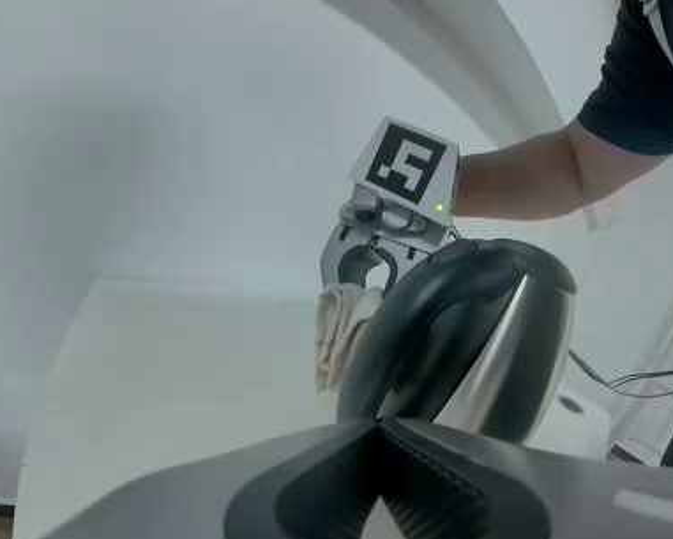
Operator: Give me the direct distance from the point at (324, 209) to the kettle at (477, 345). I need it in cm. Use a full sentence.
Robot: Between the point at (324, 209) and the kettle at (477, 345), the distance is 45.4 cm.
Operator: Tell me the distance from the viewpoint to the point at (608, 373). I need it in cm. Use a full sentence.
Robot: From the lens, the point at (608, 373) is about 115.3 cm away.
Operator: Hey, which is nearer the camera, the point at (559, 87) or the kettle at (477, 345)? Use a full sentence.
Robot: In the comparison between the point at (559, 87) and the kettle at (477, 345), the closer to the camera is the kettle at (477, 345).
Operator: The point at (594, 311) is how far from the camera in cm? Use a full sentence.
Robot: The picture puts the point at (594, 311) at a depth of 128.9 cm.
